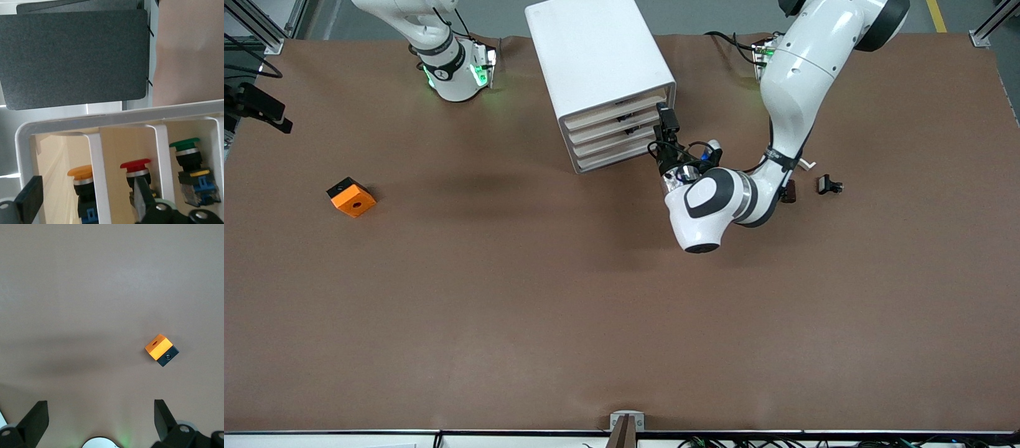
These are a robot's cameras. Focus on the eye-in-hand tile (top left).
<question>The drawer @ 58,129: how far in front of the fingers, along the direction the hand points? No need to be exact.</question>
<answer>The drawer @ 58,129: 0.02 metres.</answer>
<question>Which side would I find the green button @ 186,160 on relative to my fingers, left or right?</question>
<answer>Right, I think.</answer>
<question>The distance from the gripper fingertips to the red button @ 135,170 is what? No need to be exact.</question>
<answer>Around 0.09 metres, I'd say.</answer>
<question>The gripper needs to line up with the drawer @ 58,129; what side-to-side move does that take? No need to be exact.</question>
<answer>For the drawer @ 58,129: 0.03 metres left.</answer>
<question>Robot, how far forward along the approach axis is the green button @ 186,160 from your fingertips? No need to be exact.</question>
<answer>Looks like 0.08 metres.</answer>
